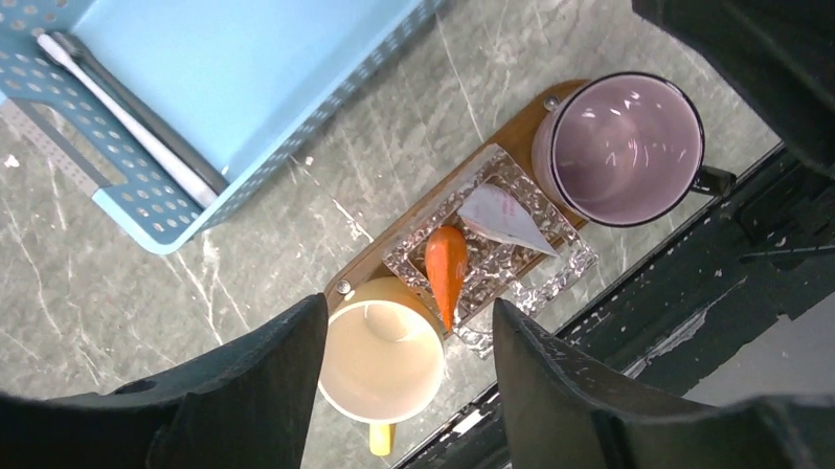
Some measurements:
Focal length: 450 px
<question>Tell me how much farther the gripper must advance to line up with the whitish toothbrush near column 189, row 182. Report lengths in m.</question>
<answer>0.195 metres.</answer>
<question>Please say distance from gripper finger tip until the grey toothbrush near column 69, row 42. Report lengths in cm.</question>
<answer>38.5 centimetres.</answer>
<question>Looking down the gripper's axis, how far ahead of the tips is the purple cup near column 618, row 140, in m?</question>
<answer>0.199 metres.</answer>
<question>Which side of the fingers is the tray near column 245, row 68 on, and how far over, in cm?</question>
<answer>Left 14.4 centimetres.</answer>
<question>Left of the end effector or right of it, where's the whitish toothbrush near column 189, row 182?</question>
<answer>Left.</answer>
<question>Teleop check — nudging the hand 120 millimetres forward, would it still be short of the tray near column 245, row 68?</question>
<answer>Yes.</answer>
